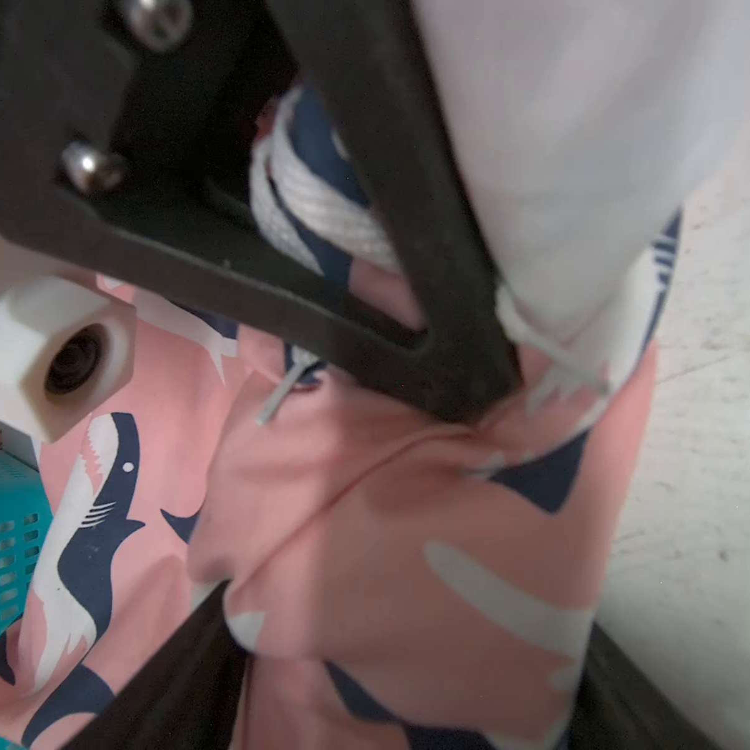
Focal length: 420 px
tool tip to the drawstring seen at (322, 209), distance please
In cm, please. Approx. 8.1 centimetres
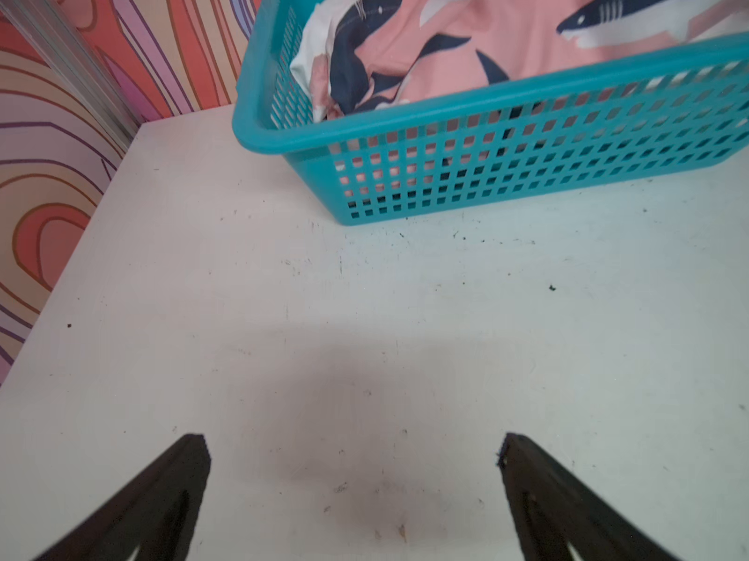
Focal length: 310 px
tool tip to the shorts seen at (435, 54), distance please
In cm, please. Approx. 19.9 centimetres
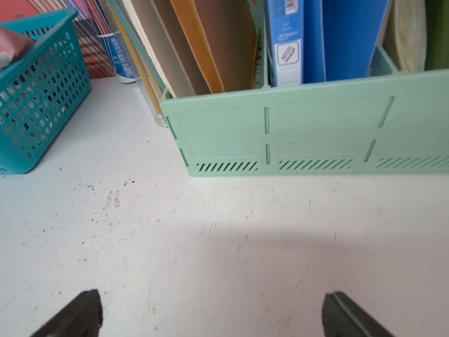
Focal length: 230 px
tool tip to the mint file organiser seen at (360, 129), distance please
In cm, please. Approx. 15.7 centimetres
